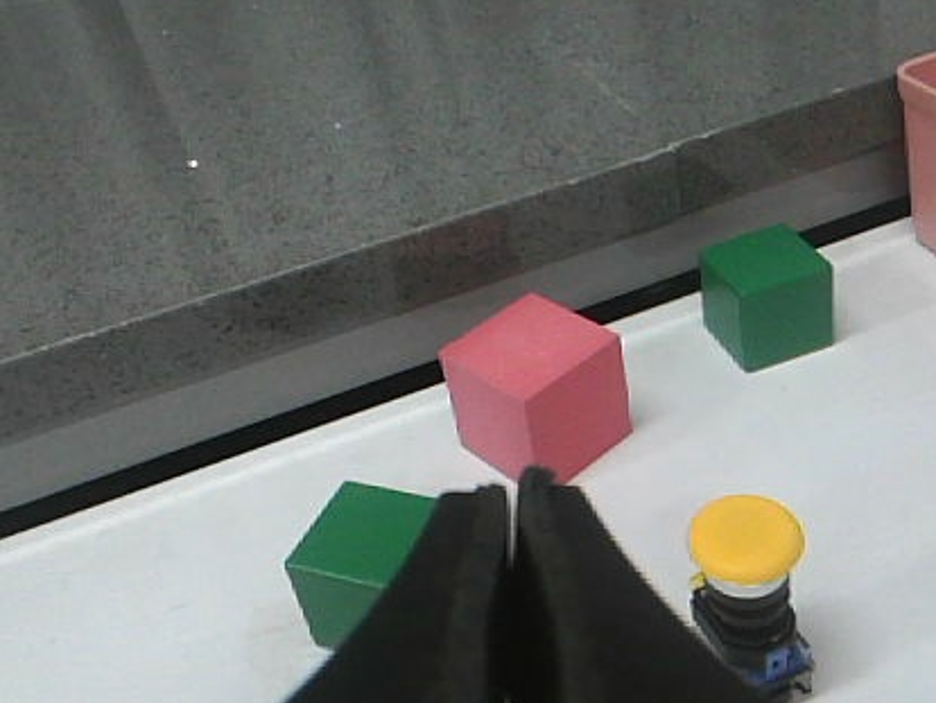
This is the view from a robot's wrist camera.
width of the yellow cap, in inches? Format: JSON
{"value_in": 1.4}

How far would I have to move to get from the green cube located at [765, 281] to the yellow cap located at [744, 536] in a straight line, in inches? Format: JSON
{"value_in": 7.5}

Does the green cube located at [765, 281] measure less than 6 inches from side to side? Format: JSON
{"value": true}

